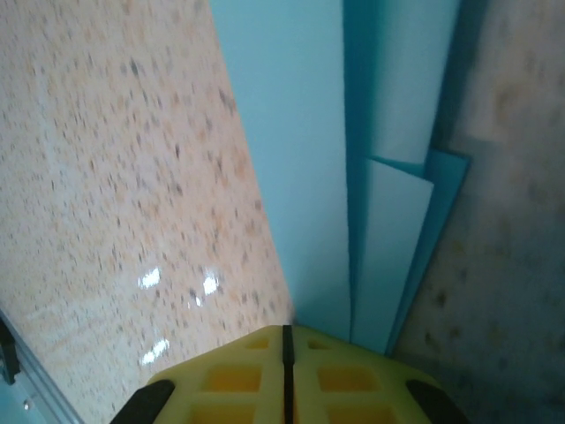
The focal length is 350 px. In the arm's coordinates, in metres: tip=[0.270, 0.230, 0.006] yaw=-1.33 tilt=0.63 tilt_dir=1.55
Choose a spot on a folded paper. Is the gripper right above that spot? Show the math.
Folded paper: pixel (300, 177)
Spot straight below the gripper: (293, 339)
Offset right in the picture ≈ 0.003 m
Offset up in the picture ≈ 0.046 m
Picture right, in the arm's axes = (cos(yaw), sin(yaw)) = (cos(-1.33), sin(-1.33)) = (0.238, -0.971)
Picture up, in the arm's axes = (-sin(yaw), cos(yaw)) = (0.971, 0.238)
Move = offset right × picture right + offset up × picture up = 0.003 × (0.238, -0.971) + 0.046 × (0.971, 0.238) = (0.045, 0.008) m
New position = tip + move = (0.270, 0.230) + (0.045, 0.008) = (0.315, 0.238) m
Length of the move = √(0.045² + 0.008²) = 0.046 m
Lined up (within 0.02 m)? 0.046 ≥ 0.02, so no
